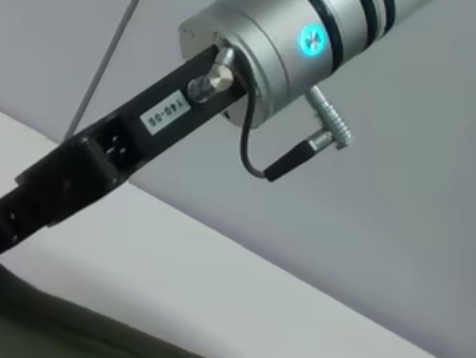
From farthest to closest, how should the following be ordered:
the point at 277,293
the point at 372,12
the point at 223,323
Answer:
the point at 277,293
the point at 223,323
the point at 372,12

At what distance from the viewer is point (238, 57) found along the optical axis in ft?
1.429

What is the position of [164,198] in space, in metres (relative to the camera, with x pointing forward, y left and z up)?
(0.841, 0.061, -0.016)

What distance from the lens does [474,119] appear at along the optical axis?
78.5 cm

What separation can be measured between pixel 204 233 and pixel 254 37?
39.6 centimetres

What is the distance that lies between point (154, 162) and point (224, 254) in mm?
103

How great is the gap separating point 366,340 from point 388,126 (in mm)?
165

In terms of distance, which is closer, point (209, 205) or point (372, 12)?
point (372, 12)

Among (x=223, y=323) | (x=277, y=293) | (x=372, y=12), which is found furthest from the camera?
(x=277, y=293)

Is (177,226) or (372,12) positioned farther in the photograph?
(177,226)

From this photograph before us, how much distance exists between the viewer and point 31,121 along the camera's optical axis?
2.768ft

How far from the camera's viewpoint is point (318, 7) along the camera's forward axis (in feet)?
1.471

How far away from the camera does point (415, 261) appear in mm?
815

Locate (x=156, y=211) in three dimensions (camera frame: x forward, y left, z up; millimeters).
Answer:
(803, 65, -26)

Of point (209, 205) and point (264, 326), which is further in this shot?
point (209, 205)

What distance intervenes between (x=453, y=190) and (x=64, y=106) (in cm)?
32.1

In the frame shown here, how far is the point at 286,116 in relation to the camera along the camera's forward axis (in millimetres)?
810

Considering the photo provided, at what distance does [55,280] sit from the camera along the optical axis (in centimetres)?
58.3

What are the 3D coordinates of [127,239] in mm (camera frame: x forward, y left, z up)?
(706, 76, -42)

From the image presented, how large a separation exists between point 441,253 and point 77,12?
349 mm

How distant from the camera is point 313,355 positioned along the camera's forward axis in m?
0.681

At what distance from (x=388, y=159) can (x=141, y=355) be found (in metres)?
0.351

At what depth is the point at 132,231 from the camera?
0.731m
